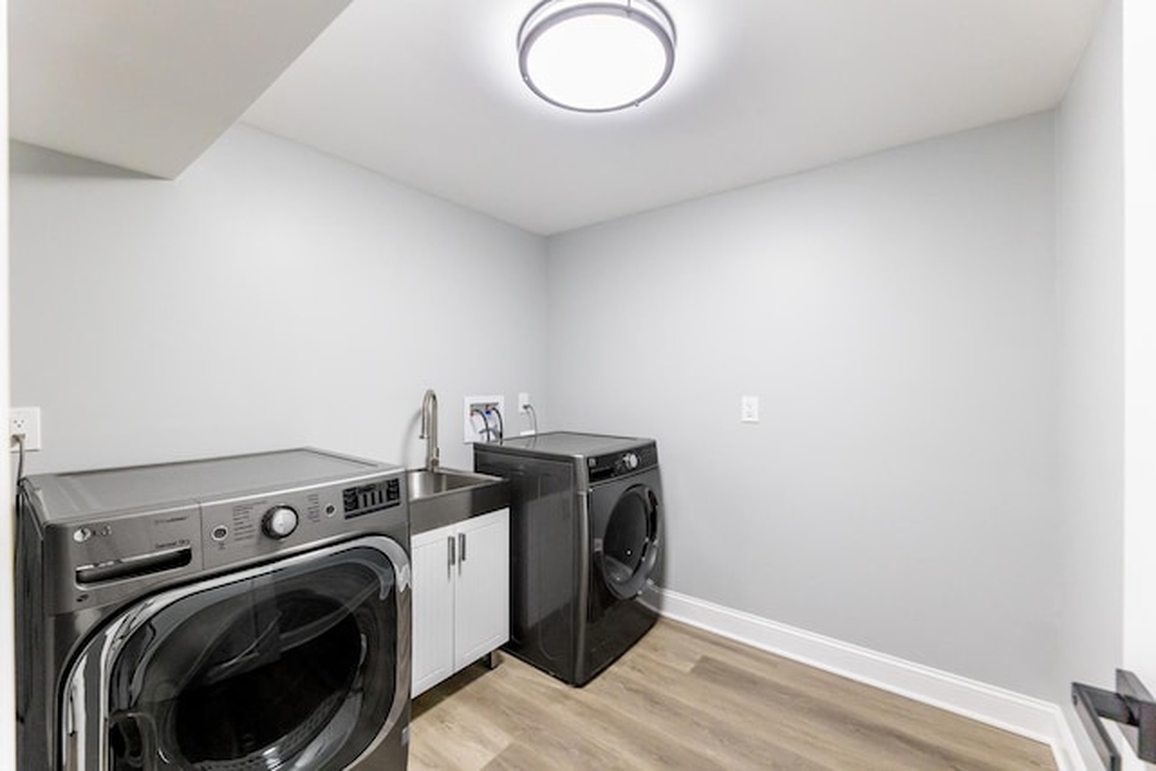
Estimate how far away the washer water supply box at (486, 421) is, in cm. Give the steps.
Endpoints: (484, 395), (484, 442)
Actual size ~ 27.2 cm
Size in pixels = 442 - 395 = 47 px
Focal length ~ 480 px
Depth = focal length * actual size / size in pixels = 480 * 27.2 / 47 = 277.8 cm
